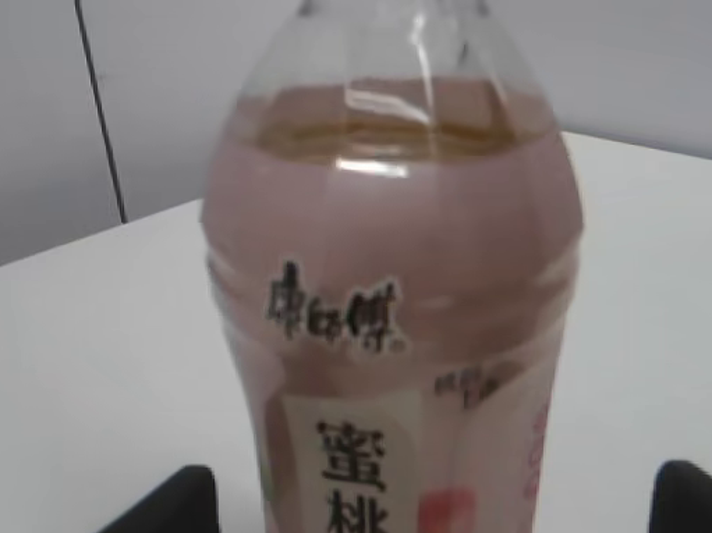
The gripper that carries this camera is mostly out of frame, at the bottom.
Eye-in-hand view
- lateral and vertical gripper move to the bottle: 13 mm to the left, then 39 mm up
